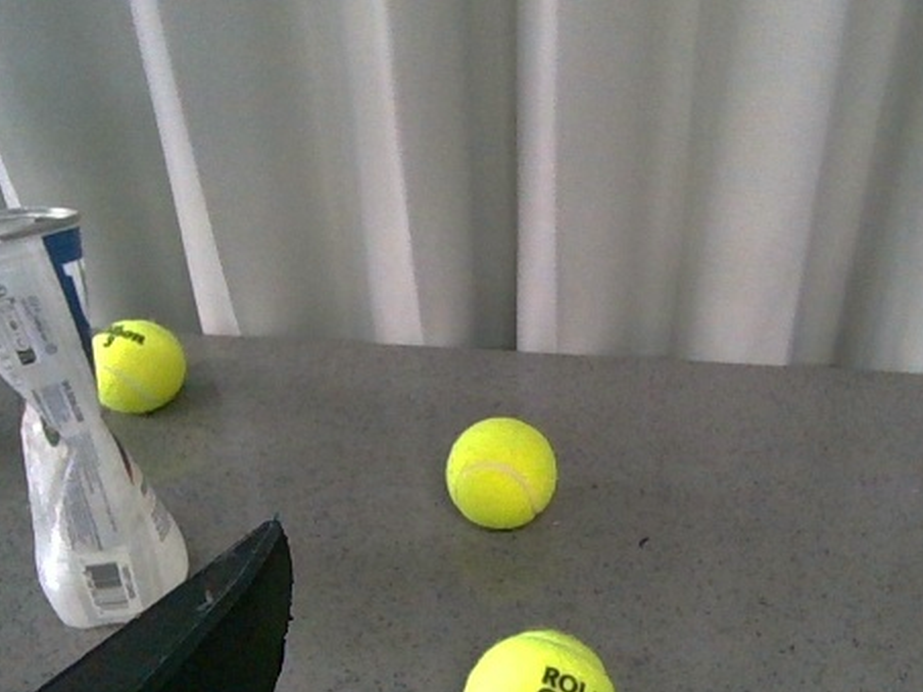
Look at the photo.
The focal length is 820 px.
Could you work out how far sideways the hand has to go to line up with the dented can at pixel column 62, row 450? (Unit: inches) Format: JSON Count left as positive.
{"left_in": 8.8}
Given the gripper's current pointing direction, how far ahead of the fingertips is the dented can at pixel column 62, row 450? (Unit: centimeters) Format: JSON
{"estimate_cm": 21.4}
